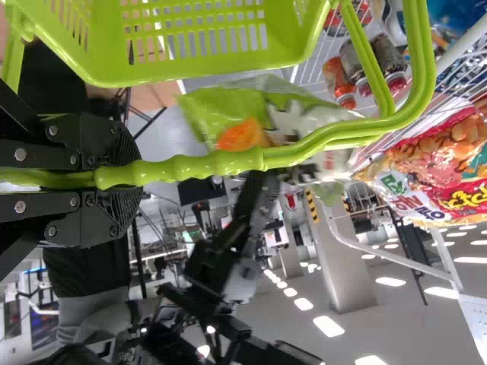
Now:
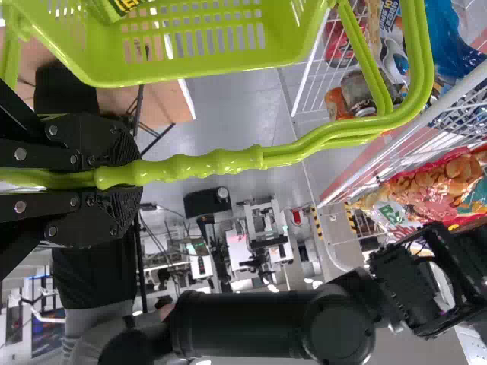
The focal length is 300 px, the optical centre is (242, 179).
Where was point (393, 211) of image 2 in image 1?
[396, 180]
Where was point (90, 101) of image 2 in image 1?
[76, 87]
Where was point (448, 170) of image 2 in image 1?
[454, 133]
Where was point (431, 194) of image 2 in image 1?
[435, 159]
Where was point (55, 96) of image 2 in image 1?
[40, 78]
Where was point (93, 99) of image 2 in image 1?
[79, 83]
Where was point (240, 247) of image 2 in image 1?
hidden
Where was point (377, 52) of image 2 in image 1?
[379, 13]
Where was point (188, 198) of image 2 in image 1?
[182, 185]
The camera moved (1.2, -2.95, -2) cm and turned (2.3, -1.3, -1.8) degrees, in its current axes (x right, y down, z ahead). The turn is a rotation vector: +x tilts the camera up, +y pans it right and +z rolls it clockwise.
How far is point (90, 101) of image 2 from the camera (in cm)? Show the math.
Match in image 1: (76, 87)
Lens distortion: small
Without the rotation = (76, 87) rotated by (-2.3, 1.3, 1.8) degrees = (89, 96)
Parallax in y = 96 - 101 = -5 px, too small to triangulate
Estimated depth ≈ 123.1 cm
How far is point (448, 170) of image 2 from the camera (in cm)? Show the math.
Match in image 1: (454, 133)
Lens distortion: small
Without the rotation = (454, 133) rotated by (-2.3, 1.3, 1.8) degrees = (464, 151)
Parallax in y = 151 - 170 = -19 px
Pixels from centre = 151 - 179 = -28 px
Depth = (focal length × move down - pixels from centre × move ahead) / parallax = (300 × (-2.95) - (-28) × (-2)) / (-19) = (-885 - 56) / (-19) = -941 / (-19) = 49.5 cm
